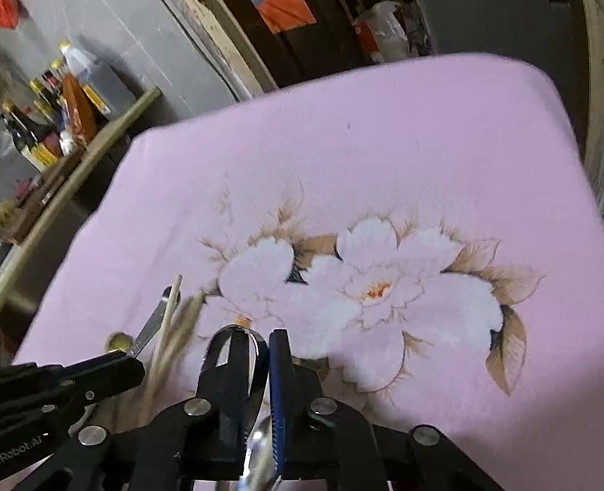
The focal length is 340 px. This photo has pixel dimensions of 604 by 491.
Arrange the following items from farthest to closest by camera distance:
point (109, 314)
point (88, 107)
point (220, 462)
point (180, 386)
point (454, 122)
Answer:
point (88, 107), point (109, 314), point (454, 122), point (180, 386), point (220, 462)

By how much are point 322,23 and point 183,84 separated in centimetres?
77.8

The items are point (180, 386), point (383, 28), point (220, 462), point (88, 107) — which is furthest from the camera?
point (383, 28)

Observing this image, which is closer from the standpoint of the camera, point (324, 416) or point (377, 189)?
point (324, 416)

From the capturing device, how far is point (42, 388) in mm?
134

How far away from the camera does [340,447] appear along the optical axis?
6.6 cm

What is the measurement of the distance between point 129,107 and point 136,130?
0.077 metres

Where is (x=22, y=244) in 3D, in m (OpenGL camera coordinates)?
(-0.533, 0.006, -0.485)

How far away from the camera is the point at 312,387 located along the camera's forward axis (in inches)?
3.60

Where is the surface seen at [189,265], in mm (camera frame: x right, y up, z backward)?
(-77, -14, -225)

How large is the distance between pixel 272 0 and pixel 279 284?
4.599 feet

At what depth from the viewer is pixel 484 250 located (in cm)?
13.8

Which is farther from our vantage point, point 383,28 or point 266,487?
point 383,28

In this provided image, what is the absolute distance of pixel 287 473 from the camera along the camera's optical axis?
0.212ft

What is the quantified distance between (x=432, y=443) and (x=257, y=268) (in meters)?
0.146

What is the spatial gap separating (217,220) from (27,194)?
750 millimetres

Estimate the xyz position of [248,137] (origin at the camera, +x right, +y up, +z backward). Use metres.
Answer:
(-0.046, 0.097, -0.291)

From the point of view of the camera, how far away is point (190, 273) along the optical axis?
219 mm

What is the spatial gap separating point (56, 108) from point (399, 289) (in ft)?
3.430

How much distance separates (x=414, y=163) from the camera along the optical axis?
189 mm

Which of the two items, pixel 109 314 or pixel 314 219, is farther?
pixel 109 314

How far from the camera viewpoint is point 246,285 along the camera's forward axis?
19.1 centimetres

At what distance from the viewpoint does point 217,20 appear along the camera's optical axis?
534 mm
